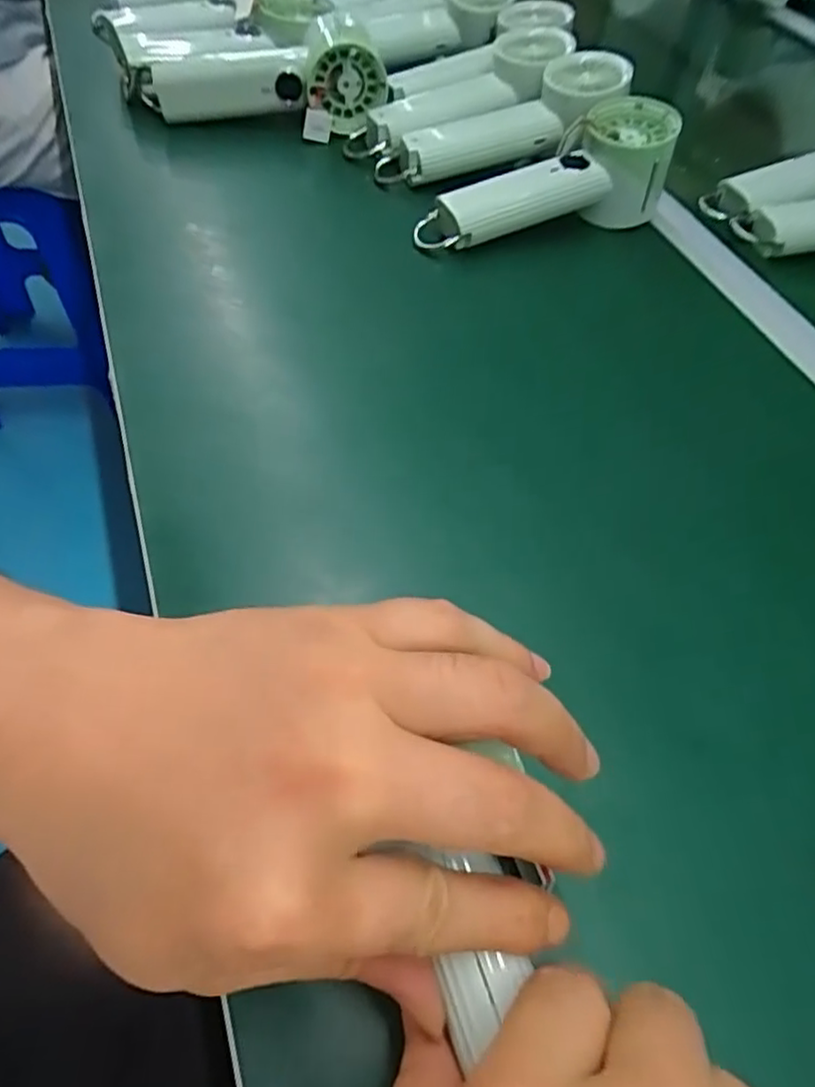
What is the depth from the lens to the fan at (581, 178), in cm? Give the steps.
Edges: (417, 221), (662, 191)
Physical span across the view ≈ 17.4 cm
Span in the image = √((662 − 417)² + (221 − 191)²) = 247 px
Focal length ≈ 640 px
Depth = focal length × physical span / span in the image = 640 × 17.4 / 247 = 45.1 cm
